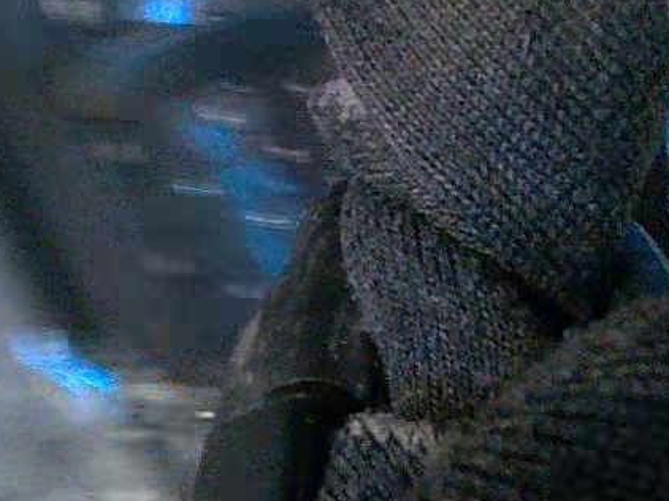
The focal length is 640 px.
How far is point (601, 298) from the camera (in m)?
0.06
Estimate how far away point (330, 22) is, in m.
0.06
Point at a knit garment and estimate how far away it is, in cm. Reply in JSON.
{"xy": [454, 325], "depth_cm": 5.6}
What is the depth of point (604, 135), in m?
0.06
